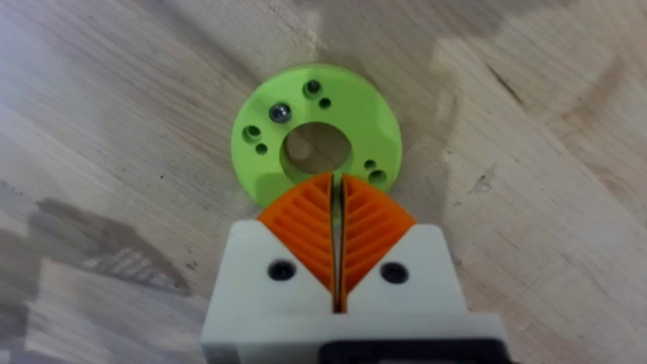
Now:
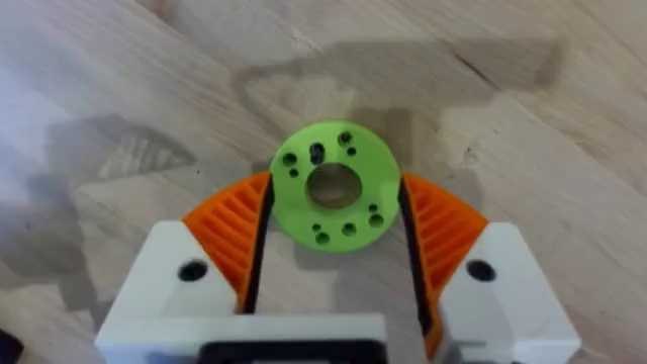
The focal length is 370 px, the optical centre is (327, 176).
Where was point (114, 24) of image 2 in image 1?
out of view
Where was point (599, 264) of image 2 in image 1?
[590, 295]
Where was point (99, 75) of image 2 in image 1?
[23, 47]
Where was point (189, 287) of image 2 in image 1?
on the gripper
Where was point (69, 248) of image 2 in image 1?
[6, 248]
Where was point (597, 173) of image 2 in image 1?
[613, 211]
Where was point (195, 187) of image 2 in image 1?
[159, 194]
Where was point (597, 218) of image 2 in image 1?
[600, 254]
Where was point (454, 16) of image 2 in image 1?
[497, 20]
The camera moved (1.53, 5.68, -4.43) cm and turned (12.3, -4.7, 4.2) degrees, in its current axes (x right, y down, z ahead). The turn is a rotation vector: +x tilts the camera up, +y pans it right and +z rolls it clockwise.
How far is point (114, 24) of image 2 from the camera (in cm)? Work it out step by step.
Same point in image 1: out of view, so can't triangulate
Estimated depth ≈ 24.2 cm
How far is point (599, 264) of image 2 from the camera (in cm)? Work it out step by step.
Same point in image 1: (590, 295)
Lens distortion: small
Without the rotation = (590, 295) rotated by (-12.3, 4.7, -4.2) degrees = (681, 378)
Shift in y = 378 − 264 = 114 px
Pixels from centre = 378 − 176 = 202 px
Depth = (focal length × move down − pixels from centre × move ahead) ÷ shift = (370 × 5.68 − 202 × (-4.43)) ÷ 114 = (2101.6 − (-894.86)) ÷ 114 = 2996.46 ÷ 114 = 26.3 cm
